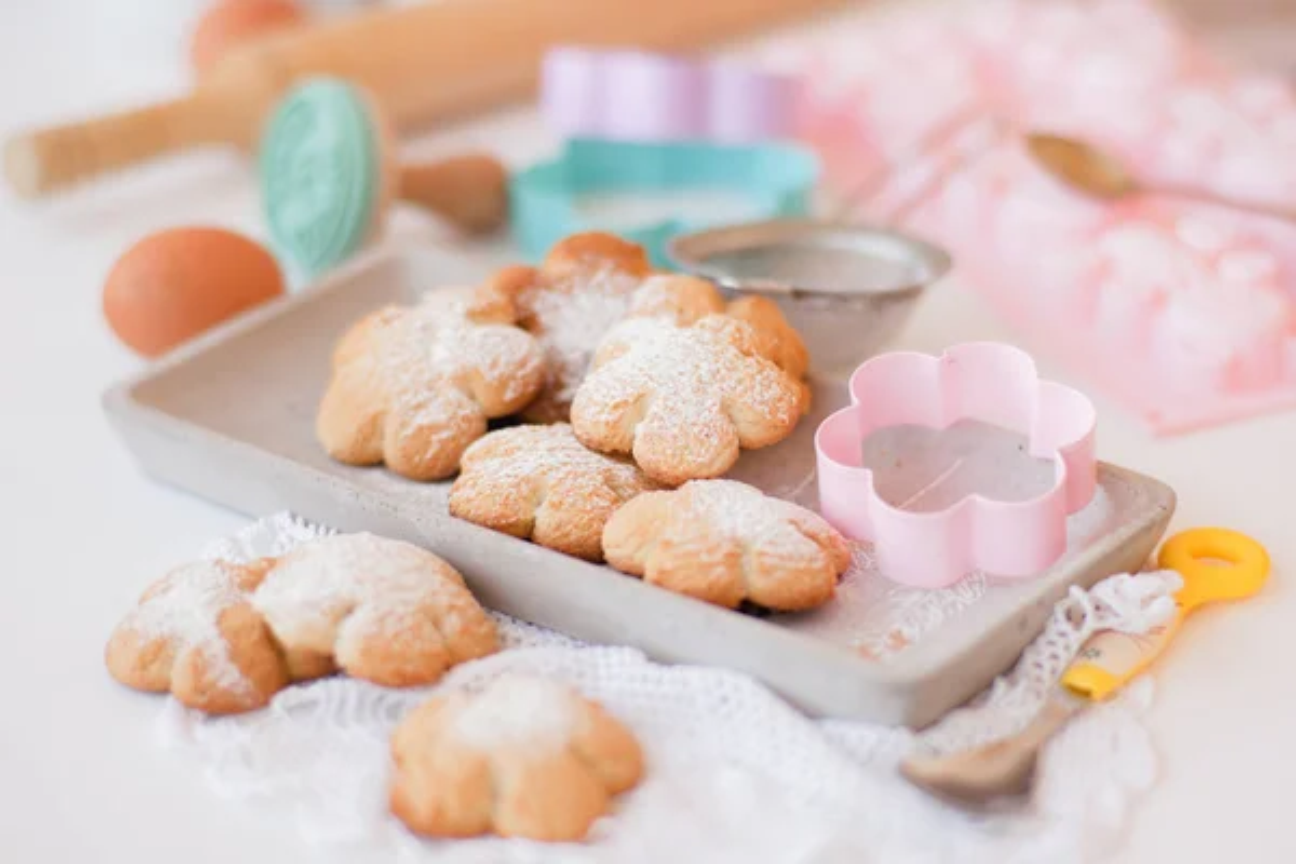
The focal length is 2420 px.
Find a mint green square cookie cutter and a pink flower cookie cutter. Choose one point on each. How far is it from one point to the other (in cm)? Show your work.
Mint green square cookie cutter: pixel (655, 176), depth ≈ 82.8 cm
Pink flower cookie cutter: pixel (973, 515), depth ≈ 56.5 cm
Gap in the image plane ≈ 13.0 cm
Depth gap = 82.8 − 56.5 = 26.3 cm
Straight-line distance = √(gap in the image plane² + depth gap²) = √(13.0² + 26.3²) = 29.3 cm
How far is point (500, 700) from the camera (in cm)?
53.3
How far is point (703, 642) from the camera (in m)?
0.55
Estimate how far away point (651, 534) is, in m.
0.56
